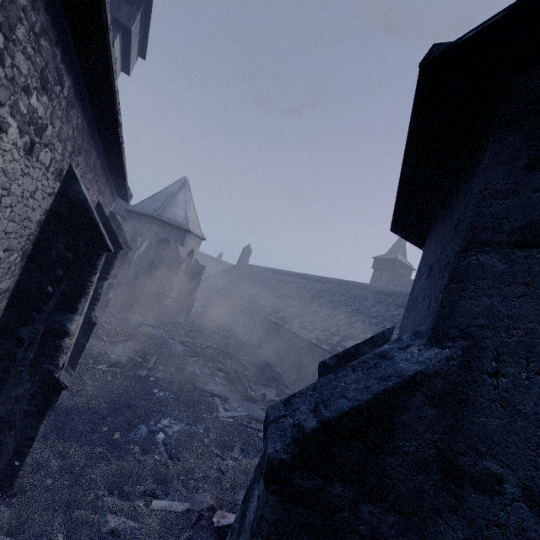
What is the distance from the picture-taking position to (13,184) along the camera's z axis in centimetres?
300

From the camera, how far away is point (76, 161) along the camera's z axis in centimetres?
478

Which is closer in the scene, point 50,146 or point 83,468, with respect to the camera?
point 50,146

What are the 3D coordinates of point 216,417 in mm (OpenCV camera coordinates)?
(-1974, 5423, 9945)

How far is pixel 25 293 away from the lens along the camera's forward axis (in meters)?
4.39

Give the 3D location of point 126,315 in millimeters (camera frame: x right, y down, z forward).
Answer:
(-9766, 3083, 18438)

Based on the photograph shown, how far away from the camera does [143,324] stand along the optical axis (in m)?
18.5

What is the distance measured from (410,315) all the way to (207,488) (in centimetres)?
586

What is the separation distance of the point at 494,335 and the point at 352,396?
998 millimetres

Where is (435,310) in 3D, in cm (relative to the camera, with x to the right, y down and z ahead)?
(136, 33, 221)

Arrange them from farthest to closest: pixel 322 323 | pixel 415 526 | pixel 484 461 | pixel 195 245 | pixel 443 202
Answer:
1. pixel 195 245
2. pixel 322 323
3. pixel 443 202
4. pixel 415 526
5. pixel 484 461

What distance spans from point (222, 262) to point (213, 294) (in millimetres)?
26089

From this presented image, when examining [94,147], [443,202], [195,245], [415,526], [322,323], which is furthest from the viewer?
[195,245]

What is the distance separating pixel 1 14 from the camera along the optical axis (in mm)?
1898

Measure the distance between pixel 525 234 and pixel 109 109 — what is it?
211 inches

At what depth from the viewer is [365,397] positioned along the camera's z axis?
1.76 m

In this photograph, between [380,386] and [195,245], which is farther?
[195,245]

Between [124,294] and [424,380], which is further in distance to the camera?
[124,294]

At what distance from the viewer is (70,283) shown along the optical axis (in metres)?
4.65

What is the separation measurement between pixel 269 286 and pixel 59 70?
32244mm

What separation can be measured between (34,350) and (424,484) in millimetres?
5644

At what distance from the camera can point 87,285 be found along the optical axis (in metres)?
4.77

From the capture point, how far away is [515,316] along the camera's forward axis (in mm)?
1696
